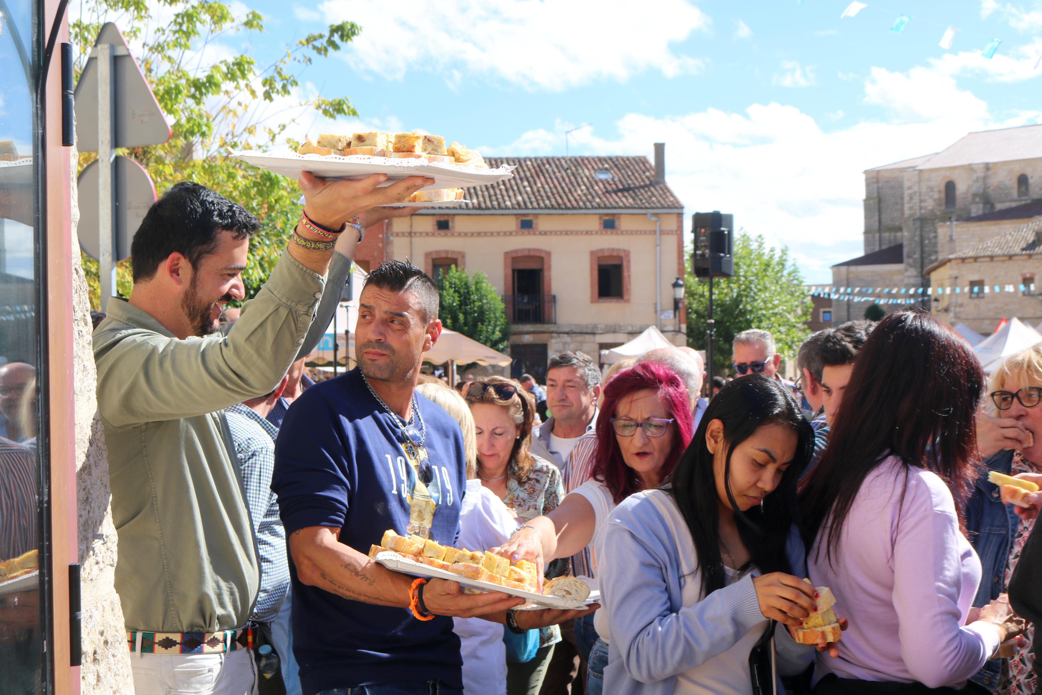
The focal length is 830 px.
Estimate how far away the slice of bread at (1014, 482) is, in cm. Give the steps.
Opposite edges: (988, 476), (1039, 490)
Real span ~ 16.8 cm
Apparent span = sqrt((1039 - 988)**2 + (490 - 476)**2) = 53 px
Depth = focal length * real span / apparent span = 830 * 16.8 / 53 = 263.1 cm
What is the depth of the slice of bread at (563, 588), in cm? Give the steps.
Opposite edges: (545, 585), (589, 594)
Real span ~ 14.5 cm
Apparent span = sqrt((589 - 545)**2 + (594 - 585)**2) = 45 px
Depth = focal length * real span / apparent span = 830 * 14.5 / 45 = 267.4 cm
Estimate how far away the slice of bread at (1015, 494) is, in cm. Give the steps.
Opposite edges: (1001, 485), (1031, 492)
Real span ~ 9.5 cm
Apparent span = sqrt((1031 - 1001)**2 + (492 - 485)**2) = 31 px
Depth = focal length * real span / apparent span = 830 * 9.5 / 31 = 254.4 cm
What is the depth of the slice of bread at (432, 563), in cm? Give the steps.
Opposite edges: (415, 557), (449, 567)
Real span ~ 9.3 cm
Apparent span = sqrt((449 - 415)**2 + (567 - 557)**2) = 35 px
Depth = focal length * real span / apparent span = 830 * 9.3 / 35 = 220.5 cm
